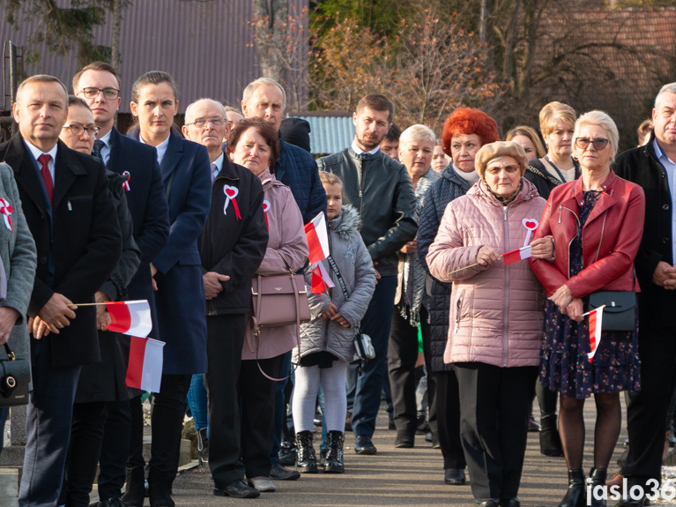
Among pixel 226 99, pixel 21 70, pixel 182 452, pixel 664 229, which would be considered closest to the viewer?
pixel 664 229

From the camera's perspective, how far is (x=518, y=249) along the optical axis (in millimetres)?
12173

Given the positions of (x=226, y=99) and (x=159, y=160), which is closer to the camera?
(x=159, y=160)

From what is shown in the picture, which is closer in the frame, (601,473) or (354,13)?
(601,473)

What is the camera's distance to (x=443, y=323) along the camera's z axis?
13.6m

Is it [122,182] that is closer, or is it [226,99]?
[122,182]

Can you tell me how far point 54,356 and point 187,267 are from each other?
2.44 m

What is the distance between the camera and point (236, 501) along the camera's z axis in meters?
12.5

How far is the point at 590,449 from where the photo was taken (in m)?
16.6

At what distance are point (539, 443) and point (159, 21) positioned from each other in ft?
156

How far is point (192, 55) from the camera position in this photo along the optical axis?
2486 inches

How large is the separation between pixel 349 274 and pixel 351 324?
21.4 inches

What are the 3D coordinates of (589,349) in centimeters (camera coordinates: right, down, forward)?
(139, 53, 1208)

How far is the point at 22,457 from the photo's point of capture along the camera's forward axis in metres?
13.1

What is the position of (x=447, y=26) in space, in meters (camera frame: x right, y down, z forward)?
(3.05, -6.34, 60.64)

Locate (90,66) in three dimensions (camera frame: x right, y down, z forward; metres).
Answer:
(-1.41, -1.06, 12.41)

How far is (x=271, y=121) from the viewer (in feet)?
49.7

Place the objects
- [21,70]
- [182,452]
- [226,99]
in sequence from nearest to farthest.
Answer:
[182,452], [21,70], [226,99]

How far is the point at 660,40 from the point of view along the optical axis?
76428 millimetres

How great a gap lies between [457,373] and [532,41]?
55170 millimetres

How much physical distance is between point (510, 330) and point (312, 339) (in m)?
2.78

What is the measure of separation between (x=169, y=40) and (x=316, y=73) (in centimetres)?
474

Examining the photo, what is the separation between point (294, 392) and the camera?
48.5ft
